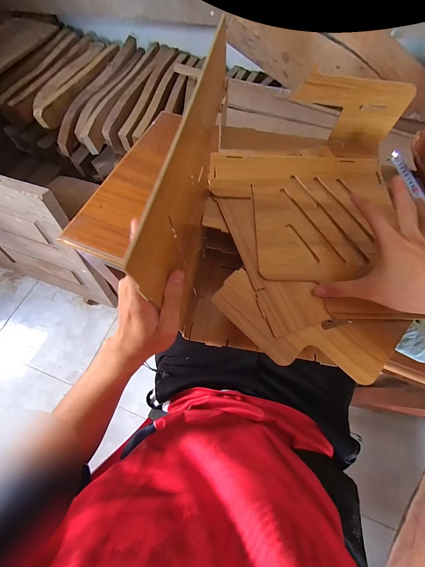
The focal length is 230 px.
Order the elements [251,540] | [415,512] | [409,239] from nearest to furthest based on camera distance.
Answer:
1. [251,540]
2. [409,239]
3. [415,512]

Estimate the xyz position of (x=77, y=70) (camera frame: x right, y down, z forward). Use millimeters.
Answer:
(-537, -844, 915)

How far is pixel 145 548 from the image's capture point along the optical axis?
179 millimetres

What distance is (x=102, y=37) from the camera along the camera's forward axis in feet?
3.422

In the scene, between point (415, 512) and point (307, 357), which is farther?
point (415, 512)

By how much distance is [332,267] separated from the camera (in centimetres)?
31.8

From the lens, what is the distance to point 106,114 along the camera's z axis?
0.876m

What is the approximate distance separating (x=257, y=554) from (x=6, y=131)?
1.528 metres

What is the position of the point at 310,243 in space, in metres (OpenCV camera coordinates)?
(0.141, -0.058, 0.331)

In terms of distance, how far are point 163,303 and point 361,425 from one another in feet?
4.144

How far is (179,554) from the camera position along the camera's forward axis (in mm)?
177

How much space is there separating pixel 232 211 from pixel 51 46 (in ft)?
4.074

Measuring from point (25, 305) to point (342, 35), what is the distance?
1.696 m

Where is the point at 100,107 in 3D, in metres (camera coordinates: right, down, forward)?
(-0.430, -0.675, 0.882)

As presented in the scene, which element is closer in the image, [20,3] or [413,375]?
[413,375]

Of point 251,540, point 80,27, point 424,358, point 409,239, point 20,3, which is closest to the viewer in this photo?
point 251,540

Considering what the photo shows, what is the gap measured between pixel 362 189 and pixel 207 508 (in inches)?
18.25

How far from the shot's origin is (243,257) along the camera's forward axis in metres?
0.324

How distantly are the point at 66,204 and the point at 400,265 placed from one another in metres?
1.196

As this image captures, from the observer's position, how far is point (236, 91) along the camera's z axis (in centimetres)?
86.3

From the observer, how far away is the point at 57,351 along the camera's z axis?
109.3 centimetres

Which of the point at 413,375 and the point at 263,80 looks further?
the point at 263,80

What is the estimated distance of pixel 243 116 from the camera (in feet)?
2.720
